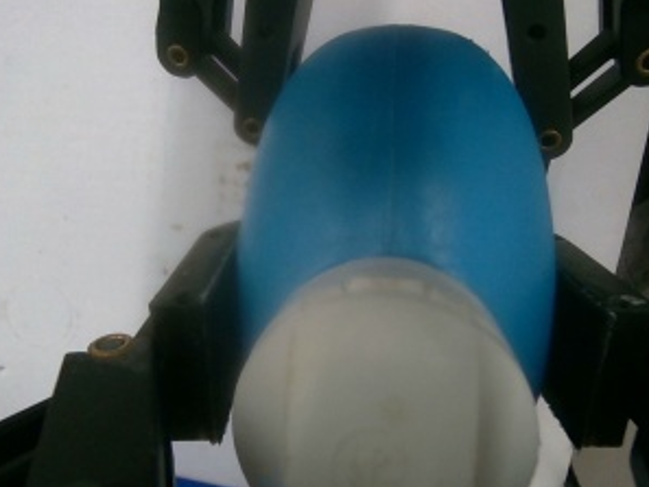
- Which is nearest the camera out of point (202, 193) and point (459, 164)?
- Point (459, 164)
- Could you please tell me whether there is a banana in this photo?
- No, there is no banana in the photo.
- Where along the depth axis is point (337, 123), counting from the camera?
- 70 millimeters
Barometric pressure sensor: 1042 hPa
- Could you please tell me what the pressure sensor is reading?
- The pressure sensor is reading 1042 hPa.
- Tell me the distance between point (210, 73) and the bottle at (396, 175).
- 66 millimeters
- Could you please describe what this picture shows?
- The picture shows a close-up of a smooth blue container with a pale, round cap, flanked by black gripper parts against a light surface.
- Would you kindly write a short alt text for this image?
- A rounded blue object with a whitish end sits between the dark jaws of a gripper.
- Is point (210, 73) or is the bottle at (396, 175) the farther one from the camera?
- Point (210, 73)
